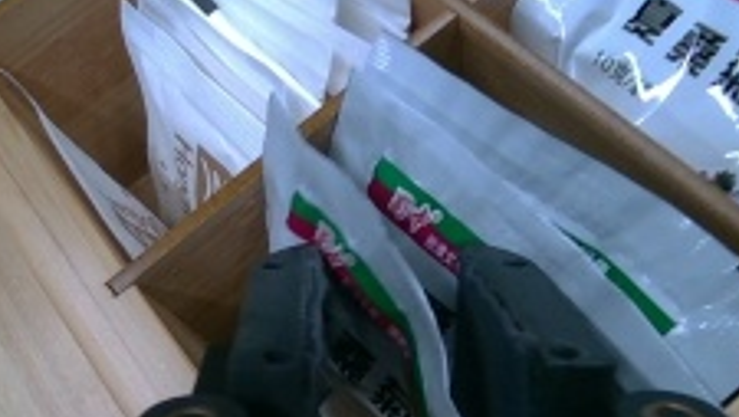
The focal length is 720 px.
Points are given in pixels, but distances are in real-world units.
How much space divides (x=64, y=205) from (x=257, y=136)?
0.034m

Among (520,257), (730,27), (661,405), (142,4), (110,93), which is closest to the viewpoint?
(661,405)

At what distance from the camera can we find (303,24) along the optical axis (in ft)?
0.414

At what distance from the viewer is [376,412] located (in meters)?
0.089

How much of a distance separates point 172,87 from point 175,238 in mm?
37

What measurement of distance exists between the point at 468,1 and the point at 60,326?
13.7cm

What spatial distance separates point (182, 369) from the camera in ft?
0.315

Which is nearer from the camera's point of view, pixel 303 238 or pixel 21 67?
pixel 303 238

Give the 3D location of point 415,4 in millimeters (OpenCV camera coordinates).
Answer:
(7, -34, 123)

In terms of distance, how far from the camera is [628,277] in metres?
0.097

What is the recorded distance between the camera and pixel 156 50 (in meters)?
0.134

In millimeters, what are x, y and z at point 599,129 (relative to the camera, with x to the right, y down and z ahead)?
(33, -11, 106)

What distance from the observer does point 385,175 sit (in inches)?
4.30

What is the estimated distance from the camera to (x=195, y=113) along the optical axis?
0.129 meters

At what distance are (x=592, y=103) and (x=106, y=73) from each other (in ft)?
0.356

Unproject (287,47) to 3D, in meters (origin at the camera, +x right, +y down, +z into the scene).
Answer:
(-0.015, -0.028, 0.127)

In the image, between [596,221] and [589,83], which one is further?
[589,83]

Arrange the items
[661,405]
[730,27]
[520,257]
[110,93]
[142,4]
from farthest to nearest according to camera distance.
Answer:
[110,93] > [142,4] > [730,27] > [520,257] > [661,405]

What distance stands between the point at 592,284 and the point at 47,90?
12.1cm

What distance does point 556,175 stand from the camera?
0.102 metres

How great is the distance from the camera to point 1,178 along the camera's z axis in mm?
119
